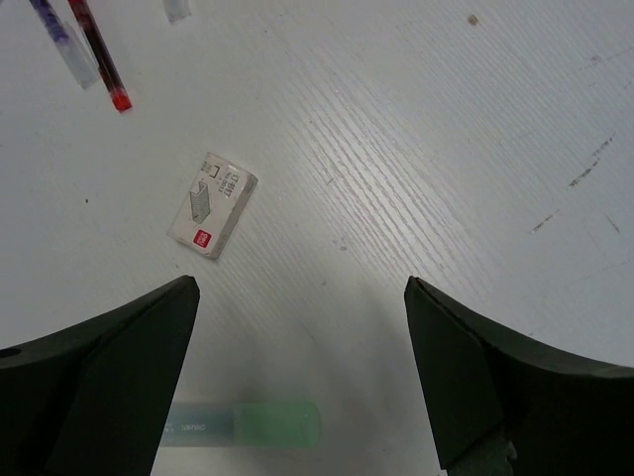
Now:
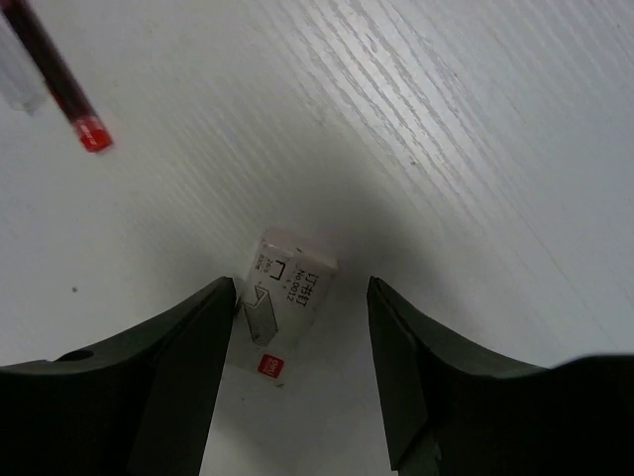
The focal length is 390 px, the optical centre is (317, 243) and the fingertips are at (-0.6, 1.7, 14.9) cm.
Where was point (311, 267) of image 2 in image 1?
[235, 170]
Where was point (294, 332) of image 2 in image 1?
[224, 215]
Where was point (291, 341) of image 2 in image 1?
[220, 221]
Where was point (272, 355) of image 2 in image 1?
[204, 230]
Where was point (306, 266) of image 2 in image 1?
[232, 169]
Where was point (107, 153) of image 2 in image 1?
[127, 113]
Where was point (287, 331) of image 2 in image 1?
[217, 213]
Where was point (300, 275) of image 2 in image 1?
[228, 175]
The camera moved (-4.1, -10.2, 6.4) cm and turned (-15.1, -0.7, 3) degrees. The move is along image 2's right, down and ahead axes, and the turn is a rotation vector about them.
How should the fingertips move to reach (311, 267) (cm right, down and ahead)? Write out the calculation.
Match in image 1: (235, 170)
Lens distortion: small
Corrected for the turn = (235, 170) rotated by (15.1, 0.7, -3) degrees = (226, 61)
Parallax in y = 61 - 267 = -206 px
Pixels from centre = 61 - 243 = -182 px
Depth = (focal length · move down - pixels from centre · move ahead) / parallax = (390 · (-10.2) - (-182) · 6.4) / (-206) = (-3978 - (-1164.8)) / (-206) = -2813.2 / (-206) = 13.7 cm
Right of the camera = (x - centre x) · depth / focal length = (311 - 317) · 13.7 / 390 = -0.2 cm
Down from the camera = (y - centre y) · depth / focal length = (267 - 243) · 13.7 / 390 = 0.8 cm
From the fingertips = (right, down, depth) - fingertips = (-0.2, 0.8, 13.7) - (-0.6, 1.7, 14.9) = (0.4, -0.9, -1.2) cm
Between the fingers? maybe
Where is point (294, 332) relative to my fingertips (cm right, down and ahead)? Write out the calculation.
Match in image 1: (224, 215)
Lens distortion: small
Corrected for the turn = (224, 215) rotated by (15.1, 0.7, -3) degrees = (220, 113)
Parallax in y = 113 - 332 = -219 px
Pixels from centre = 113 - 243 = -130 px
Depth = (focal length · move down - pixels from centre · move ahead) / parallax = (390 · (-10.2) - (-130) · 6.4) / (-219) = (-3978 - (-832)) / (-219) = -3146 / (-219) = 14.4 cm
Right of the camera = (x - centre x) · depth / focal length = (294 - 317) · 14.4 / 390 = -0.8 cm
Down from the camera = (y - centre y) · depth / focal length = (332 - 243) · 14.4 / 390 = 3.3 cm
From the fingertips = (right, down, depth) - fingertips = (-0.8, 3.3, 14.4) - (-0.6, 1.7, 14.9) = (-0.2, 1.6, -0.5) cm
Between the fingers? yes
